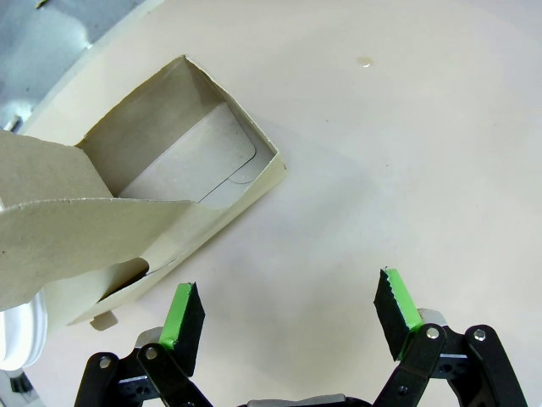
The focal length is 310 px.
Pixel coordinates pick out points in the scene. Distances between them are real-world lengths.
spatial distance pixel (358, 192) to pixel (135, 317): 229 mm
pixel (373, 371)–pixel (227, 47) distance: 316 mm
pixel (227, 47) camera depth: 259 mm
depth at pixel (373, 371): 224 mm
